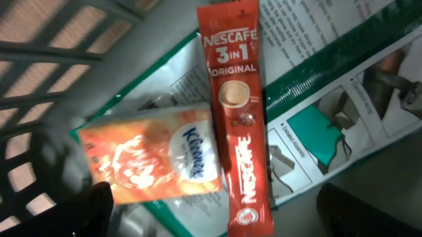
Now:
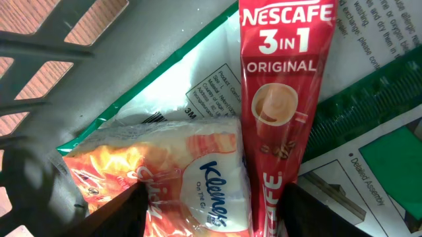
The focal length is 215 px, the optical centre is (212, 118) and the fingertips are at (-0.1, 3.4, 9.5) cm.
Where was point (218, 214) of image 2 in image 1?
[198, 169]
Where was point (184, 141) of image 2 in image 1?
[172, 114]
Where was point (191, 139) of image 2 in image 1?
[177, 113]
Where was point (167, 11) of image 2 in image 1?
[156, 30]
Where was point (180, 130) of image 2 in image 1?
[168, 110]
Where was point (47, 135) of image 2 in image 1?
[60, 123]
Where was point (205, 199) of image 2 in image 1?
[188, 158]
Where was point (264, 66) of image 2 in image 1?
[222, 71]
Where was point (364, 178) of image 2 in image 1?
[291, 140]
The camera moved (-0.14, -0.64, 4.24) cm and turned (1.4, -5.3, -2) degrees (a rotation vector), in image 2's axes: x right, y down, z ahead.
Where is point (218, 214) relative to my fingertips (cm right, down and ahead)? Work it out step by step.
Match in image 1: (198, 169)
Lens distortion: small
Without the rotation = (198, 169) rotated by (-1.4, 5.3, 2) degrees = (216, 174)
Shift in y = 174 - 214 = -40 px
Pixels from centre = 174 - 118 = 56 px
Depth = (focal length * move down - pixels from centre * move ahead) / shift = (215 * (-0.64) - 56 * 4.24) / (-40) = (-137.6 - 237.44) / (-40) = -375.04 / (-40) = 9.4 cm
Right of the camera = (x - centre x) * depth / focal length = (218 - 212) * 9.4 / 215 = 0.3 cm
Down from the camera = (y - centre y) * depth / focal length = (214 - 118) * 9.4 / 215 = 4.2 cm
From the fingertips = (right, down, depth) - fingertips = (0.3, 4.2, 9.4) - (-0.1, 3.4, 9.5) = (0.4, 0.8, -0.1) cm
Between the fingers? yes
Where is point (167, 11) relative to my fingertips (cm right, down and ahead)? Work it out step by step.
Match in image 1: (156, 30)
Lens distortion: small
Without the rotation = (156, 30) rotated by (-1.4, 5.3, 2) degrees = (180, 36)
Shift in y = 36 - 11 = 25 px
Pixels from centre = 36 - 118 = -82 px
Depth = (focal length * move down - pixels from centre * move ahead) / shift = (215 * (-0.64) - (-82) * 4.24) / 25 = (-137.6 - (-347.68)) / 25 = 210.08 / 25 = 8.4 cm
Right of the camera = (x - centre x) * depth / focal length = (167 - 212) * 8.4 / 215 = -1.8 cm
Down from the camera = (y - centre y) * depth / focal length = (11 - 118) * 8.4 / 215 = -4.2 cm
From the fingertips = (right, down, depth) - fingertips = (-1.8, -4.2, 8.4) - (-0.1, 3.4, 9.5) = (-1.7, -7.6, -1.1) cm
Between the fingers? no
